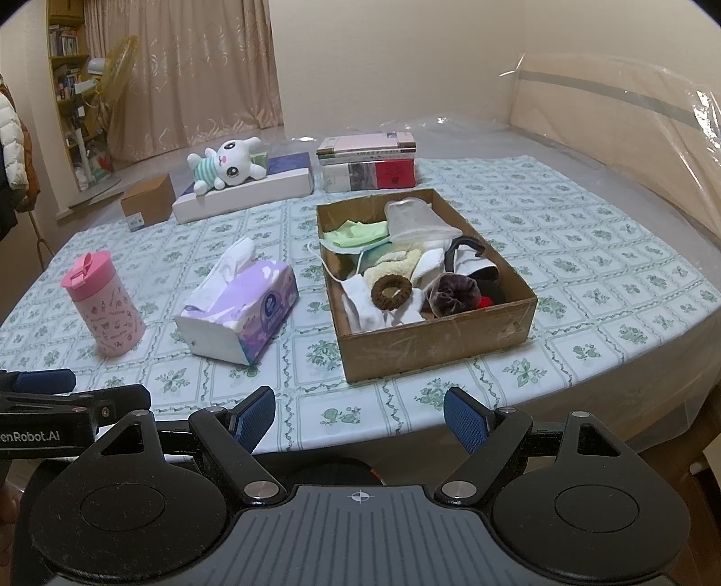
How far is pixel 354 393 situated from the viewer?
0.34 metres

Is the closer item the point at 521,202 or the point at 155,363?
the point at 155,363

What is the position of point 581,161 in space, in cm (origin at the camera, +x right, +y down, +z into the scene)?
(85.5, -57.6, 99.6)

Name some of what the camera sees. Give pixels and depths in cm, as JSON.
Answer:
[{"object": "brown cardboard box", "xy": [433, 336], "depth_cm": 32.5}]

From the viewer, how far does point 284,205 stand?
29.18 inches

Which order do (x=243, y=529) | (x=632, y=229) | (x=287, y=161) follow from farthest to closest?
1. (x=287, y=161)
2. (x=632, y=229)
3. (x=243, y=529)

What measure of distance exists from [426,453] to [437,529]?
29.1 cm

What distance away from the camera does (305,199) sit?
2.432ft

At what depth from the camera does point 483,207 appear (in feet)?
2.18

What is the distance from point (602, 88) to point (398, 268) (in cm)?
133.8

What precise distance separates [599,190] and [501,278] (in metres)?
0.73

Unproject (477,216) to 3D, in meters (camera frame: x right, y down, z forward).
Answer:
(0.238, -0.192, 0.632)

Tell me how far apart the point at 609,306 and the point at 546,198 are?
42.2 cm

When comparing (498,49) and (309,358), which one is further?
(498,49)

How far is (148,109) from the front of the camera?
171.7 cm

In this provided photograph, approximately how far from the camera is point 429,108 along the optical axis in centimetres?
146.8

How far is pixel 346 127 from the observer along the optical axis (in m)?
1.48

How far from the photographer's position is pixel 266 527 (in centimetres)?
4.6
